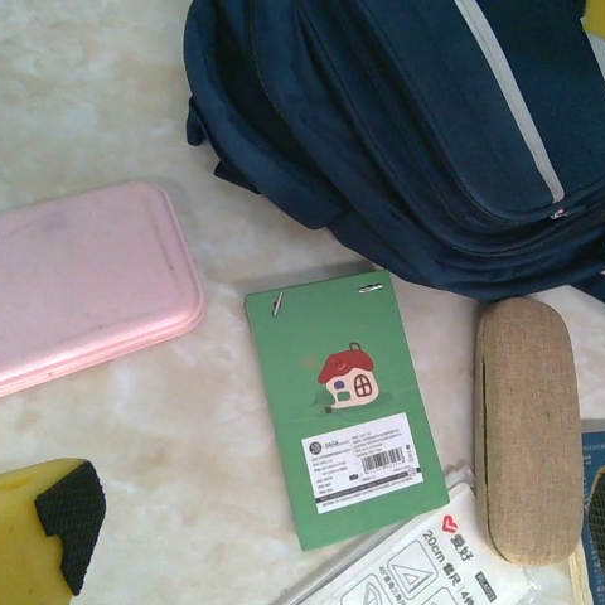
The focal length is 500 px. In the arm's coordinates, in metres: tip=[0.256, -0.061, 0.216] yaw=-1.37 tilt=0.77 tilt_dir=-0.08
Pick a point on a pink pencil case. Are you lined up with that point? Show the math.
Pink pencil case: at (61, 290)
Spot straight below the gripper: (250, 460)
Error right in the image ~ -0.105 m
Error up in the image ~ 0.085 m
Image right, in the arm's axes = (cos(yaw), sin(yaw)) = (cos(-1.37), sin(-1.37)) = (0.199, -0.980)
Image up, in the arm's axes = (-sin(yaw), cos(yaw)) = (0.980, 0.199)
Move = error right * image right + error up * image up = -0.105 * (0.199, -0.980) + 0.085 * (0.980, 0.199) = (0.062, 0.120) m
Goal = tip + move = (0.256, -0.061) + (0.062, 0.120) = (0.318, 0.059) m
Length of the move = sqrt(0.062**2 + 0.120**2) = 0.135 m
Lined up (within 0.02 m)? 0.135 >= 0.02, so no
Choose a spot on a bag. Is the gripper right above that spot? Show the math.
Bag: at (450, 114)
Spot straight below the gripper: (250, 460)
Error right in the image ~ 0.095 m
Error up in the image ~ 0.190 m
Image right, in the arm's axes = (cos(yaw), sin(yaw)) = (cos(-1.37), sin(-1.37)) = (0.199, -0.980)
Image up, in the arm's axes = (-sin(yaw), cos(yaw)) = (0.980, 0.199)
Move = error right * image right + error up * image up = 0.095 * (0.199, -0.980) + 0.190 * (0.980, 0.199) = (0.205, -0.055) m
Goal = tip + move = (0.256, -0.061) + (0.205, -0.055) = (0.461, -0.116) m
Length of the move = sqrt(0.205**2 + (-0.055)**2) = 0.212 m
Lined up (within 0.02 m)? 0.212 >= 0.02, so no
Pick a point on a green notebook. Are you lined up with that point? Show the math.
Green notebook: at (343, 403)
Spot straight below the gripper: (250, 460)
Error right in the image ~ 0.050 m
Error up in the image ~ 0.032 m
Image right, in the arm's axes = (cos(yaw), sin(yaw)) = (cos(-1.37), sin(-1.37)) = (0.199, -0.980)
Image up, in the arm's axes = (-sin(yaw), cos(yaw)) = (0.980, 0.199)
Move = error right * image right + error up * image up = 0.050 * (0.199, -0.980) + 0.032 * (0.980, 0.199) = (0.041, -0.043) m
Goal = tip + move = (0.256, -0.061) + (0.041, -0.043) = (0.297, -0.104) m
Length of the move = sqrt(0.041**2 + (-0.043)**2) = 0.059 m
Lined up (within 0.02 m)? 0.059 >= 0.02, so no
